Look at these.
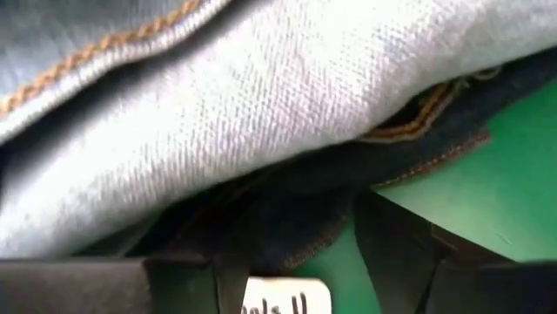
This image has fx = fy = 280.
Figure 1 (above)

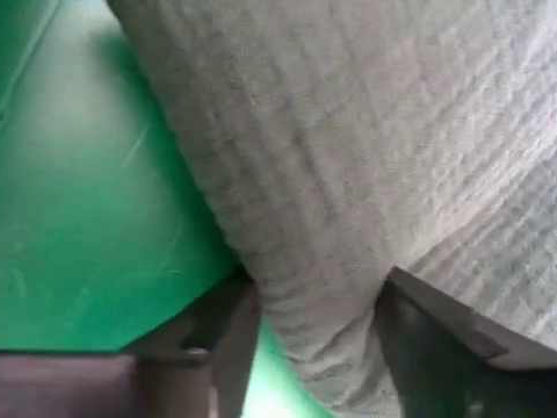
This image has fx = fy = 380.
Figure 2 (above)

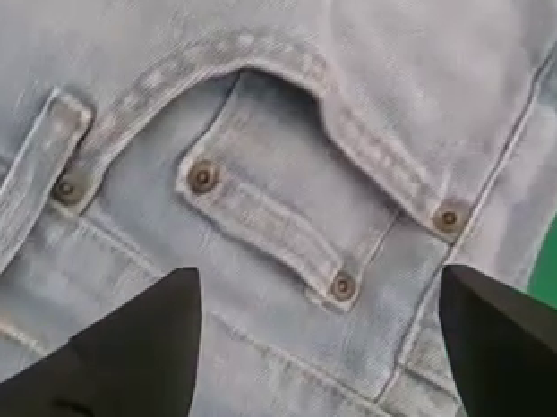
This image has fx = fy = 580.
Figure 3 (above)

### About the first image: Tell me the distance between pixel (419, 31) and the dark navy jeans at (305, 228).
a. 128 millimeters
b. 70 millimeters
b.

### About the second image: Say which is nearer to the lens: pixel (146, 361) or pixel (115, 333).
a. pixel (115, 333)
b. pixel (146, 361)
b.

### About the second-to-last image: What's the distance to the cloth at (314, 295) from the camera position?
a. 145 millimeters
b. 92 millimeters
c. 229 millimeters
b.

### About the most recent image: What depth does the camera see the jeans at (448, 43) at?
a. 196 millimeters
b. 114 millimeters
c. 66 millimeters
a.

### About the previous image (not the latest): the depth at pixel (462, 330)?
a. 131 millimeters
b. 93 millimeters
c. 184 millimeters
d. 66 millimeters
d.

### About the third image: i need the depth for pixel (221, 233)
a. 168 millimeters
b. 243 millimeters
a.

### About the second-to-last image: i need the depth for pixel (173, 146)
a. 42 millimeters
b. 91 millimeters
b.

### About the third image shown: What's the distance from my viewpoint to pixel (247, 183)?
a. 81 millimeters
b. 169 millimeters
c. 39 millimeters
b.

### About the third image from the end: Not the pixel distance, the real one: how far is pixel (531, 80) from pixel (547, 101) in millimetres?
15 millimeters.

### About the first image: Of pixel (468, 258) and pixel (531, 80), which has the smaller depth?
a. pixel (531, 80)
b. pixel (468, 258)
b.

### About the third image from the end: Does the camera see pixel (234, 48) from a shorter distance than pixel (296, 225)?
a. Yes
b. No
a.

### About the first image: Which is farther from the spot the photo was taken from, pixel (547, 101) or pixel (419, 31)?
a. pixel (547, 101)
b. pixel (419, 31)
a.

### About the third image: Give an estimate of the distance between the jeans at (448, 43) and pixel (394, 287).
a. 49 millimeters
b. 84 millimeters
b.

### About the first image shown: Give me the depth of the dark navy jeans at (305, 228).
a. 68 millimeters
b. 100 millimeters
b.

